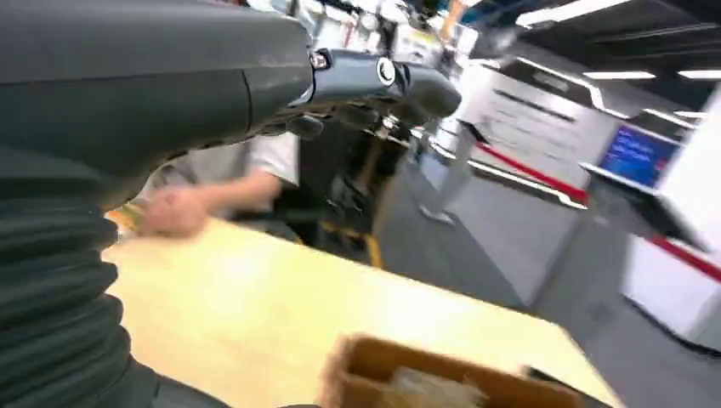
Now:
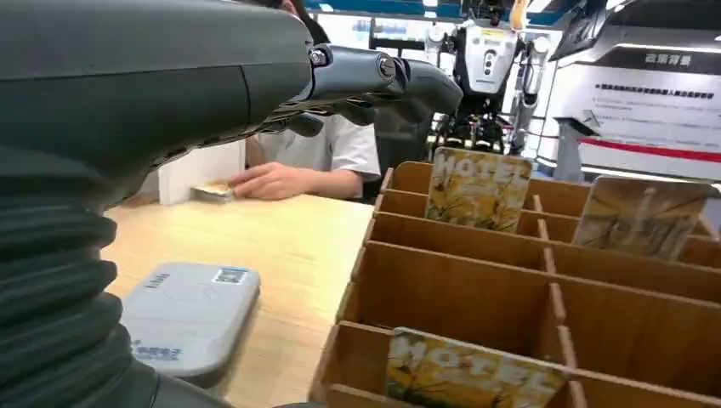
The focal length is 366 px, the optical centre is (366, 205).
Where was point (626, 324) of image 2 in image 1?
out of view
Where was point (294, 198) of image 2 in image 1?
[207, 229]
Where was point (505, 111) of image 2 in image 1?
hidden
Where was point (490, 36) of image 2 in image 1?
[418, 39]
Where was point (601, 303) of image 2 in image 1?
out of view
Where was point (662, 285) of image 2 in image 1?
out of view
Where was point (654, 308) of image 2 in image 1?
out of view
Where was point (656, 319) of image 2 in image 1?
out of view
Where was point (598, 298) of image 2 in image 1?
out of view
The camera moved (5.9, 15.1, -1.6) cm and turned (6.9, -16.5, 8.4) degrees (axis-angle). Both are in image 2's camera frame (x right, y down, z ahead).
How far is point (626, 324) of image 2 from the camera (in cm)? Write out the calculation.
In image 1: out of view, so can't triangulate
Estimated depth: about 17.9 cm
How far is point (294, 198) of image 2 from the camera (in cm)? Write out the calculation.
In image 1: (207, 229)
Lens distortion: small
With the camera's turn undone = (207, 229) rotated by (-6.9, 16.5, -8.4) degrees = (327, 285)
Parallax in y = 285 - 198 = 87 px
Pixels from centre = 285 - 205 = 80 px
Depth = (focal length * move down - pixels from centre * move ahead) / parallax = (366 * 15.1 - 80 * (-1.6)) / 87 = (5526.6 - (-128)) / 87 = 5654.6 / 87 = 65.0 cm
